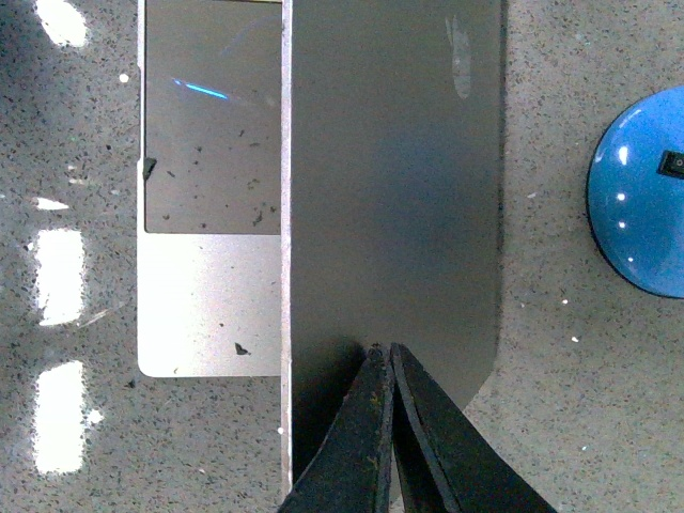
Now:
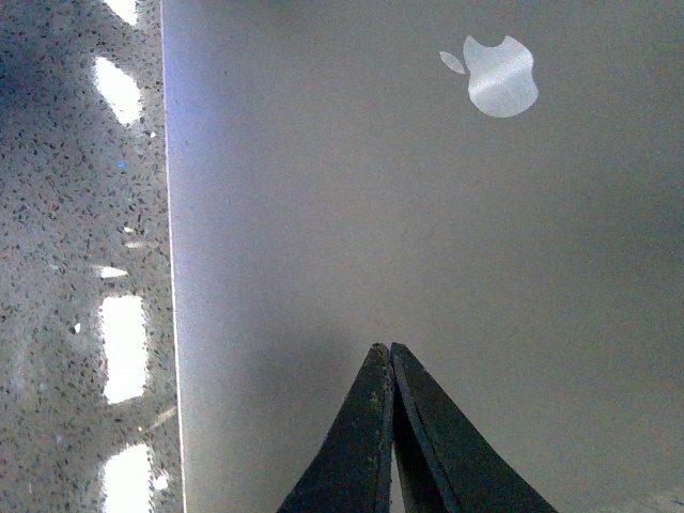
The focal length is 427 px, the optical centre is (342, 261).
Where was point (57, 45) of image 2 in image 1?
[14, 12]
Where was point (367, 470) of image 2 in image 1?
on the gripper
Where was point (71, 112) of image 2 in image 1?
[27, 73]
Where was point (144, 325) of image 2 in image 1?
[84, 248]
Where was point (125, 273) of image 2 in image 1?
[69, 207]
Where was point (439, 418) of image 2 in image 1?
on the gripper
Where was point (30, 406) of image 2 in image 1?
out of view
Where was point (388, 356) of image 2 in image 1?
on the gripper
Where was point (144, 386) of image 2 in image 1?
[82, 293]
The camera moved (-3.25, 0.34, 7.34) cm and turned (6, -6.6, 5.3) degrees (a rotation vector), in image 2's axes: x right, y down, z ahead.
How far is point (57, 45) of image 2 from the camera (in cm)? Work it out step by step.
Same point in image 1: (14, 12)
Lens distortion: small
Without the rotation = (14, 12) rotated by (-6, 6.6, -5.3) degrees = (82, 109)
Shift in y = 109 − 45 = 64 px
Pixels from centre = 109 − 261 = -152 px
Depth = (focal length × move down − pixels from centre × move ahead) / shift = (427 × 0.34 − (-152) × 7.34) / 64 = (145.18 − (-1115.68)) / 64 = 1260.86 / 64 = 19.7 cm
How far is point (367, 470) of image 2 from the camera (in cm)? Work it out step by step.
Same point in image 1: it moves with the camera, so can't triangulate
Estimated depth ≈ 6.2 cm
